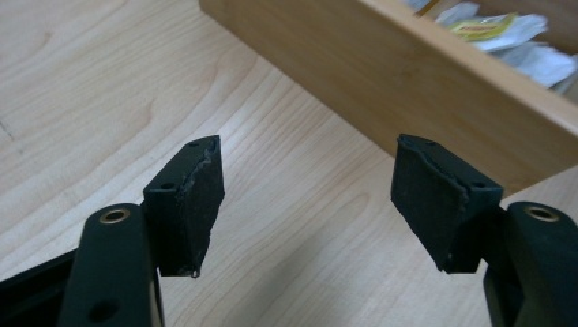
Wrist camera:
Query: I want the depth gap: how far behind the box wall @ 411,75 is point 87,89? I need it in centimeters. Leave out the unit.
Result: 5.0
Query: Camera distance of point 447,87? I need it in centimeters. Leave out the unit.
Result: 12.2
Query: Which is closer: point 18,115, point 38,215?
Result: point 38,215
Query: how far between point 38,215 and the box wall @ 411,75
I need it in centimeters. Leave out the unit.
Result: 19.0
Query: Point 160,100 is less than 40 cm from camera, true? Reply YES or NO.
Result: YES
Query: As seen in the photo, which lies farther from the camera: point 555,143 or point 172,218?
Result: point 555,143
